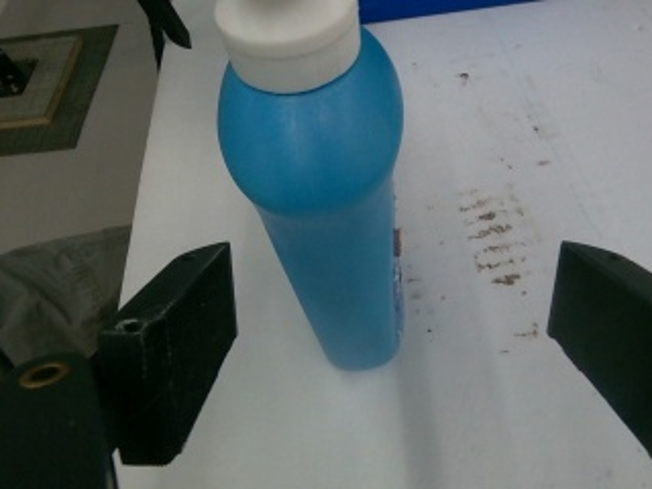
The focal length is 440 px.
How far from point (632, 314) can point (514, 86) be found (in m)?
0.306

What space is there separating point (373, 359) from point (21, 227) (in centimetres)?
130.4

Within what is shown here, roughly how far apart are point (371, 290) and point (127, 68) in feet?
5.338

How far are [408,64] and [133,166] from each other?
110.4 cm

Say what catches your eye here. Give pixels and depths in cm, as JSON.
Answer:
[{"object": "blue bottle", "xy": [322, 204], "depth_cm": 11.3}]

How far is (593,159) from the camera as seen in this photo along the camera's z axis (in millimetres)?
288

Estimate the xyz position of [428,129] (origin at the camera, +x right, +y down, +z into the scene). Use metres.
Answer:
(0.076, -0.085, 0.322)

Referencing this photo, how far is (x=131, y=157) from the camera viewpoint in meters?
1.295

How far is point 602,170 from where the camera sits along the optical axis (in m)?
0.283

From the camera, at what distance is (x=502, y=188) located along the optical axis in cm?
28.7

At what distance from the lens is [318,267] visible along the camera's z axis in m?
0.142

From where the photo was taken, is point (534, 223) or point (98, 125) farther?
point (98, 125)

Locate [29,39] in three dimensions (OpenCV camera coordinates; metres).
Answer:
(-1.052, -0.730, 1.630)

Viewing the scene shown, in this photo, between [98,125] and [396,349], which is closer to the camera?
[396,349]

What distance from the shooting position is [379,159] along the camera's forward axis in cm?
11.1

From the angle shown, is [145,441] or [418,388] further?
[418,388]

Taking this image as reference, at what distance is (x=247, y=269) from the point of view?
0.285 meters

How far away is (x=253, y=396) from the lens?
24.2 centimetres
